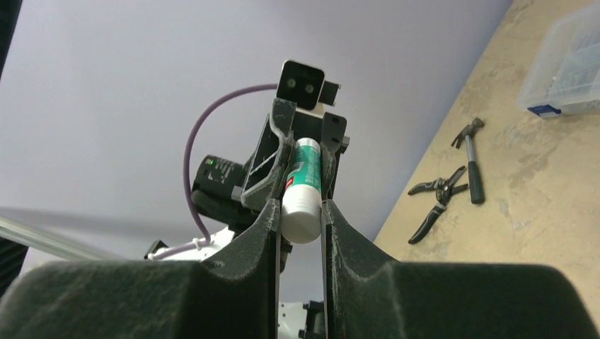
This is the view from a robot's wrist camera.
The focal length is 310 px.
### Estimate the glue stick's real width, not how big it looks in the image.
approx. 0.7 inches

### Estimate how far from the lens the hammer is.
approx. 18.7 inches

